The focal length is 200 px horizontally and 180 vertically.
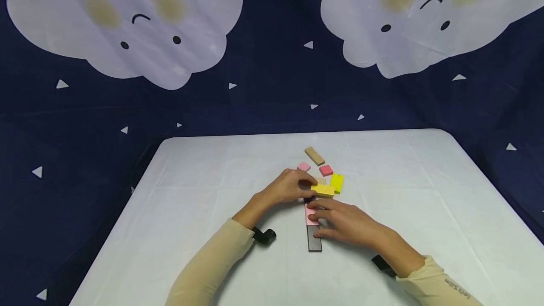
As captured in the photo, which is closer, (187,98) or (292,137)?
(187,98)

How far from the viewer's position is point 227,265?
38.0 centimetres

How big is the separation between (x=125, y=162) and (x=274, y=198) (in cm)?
52.2

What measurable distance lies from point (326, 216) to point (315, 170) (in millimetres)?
193

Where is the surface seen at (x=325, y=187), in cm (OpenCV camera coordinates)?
(14.7, 10.1, 53.2)

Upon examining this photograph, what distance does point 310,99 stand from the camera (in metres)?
0.614

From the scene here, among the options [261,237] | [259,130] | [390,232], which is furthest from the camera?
[259,130]

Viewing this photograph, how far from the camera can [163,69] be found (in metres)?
0.529

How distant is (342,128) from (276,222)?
423mm

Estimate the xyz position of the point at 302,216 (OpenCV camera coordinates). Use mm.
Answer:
(81, 178, 508)

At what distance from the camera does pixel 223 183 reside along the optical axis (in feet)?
1.966

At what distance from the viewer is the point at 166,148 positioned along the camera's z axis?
720 millimetres

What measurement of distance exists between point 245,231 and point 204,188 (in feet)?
0.800

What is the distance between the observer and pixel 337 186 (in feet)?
1.800

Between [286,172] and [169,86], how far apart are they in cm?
43.1

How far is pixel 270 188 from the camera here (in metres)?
0.476

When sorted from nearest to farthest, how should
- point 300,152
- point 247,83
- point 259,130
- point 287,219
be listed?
point 287,219, point 247,83, point 300,152, point 259,130

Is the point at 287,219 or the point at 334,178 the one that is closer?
the point at 287,219

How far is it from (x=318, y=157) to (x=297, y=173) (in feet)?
0.548

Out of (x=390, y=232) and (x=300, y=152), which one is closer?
(x=390, y=232)

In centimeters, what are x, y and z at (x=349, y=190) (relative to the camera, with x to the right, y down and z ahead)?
(21.7, 11.2, 55.1)

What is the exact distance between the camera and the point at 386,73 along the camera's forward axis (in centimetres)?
52.4

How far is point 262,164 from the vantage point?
2.071 ft
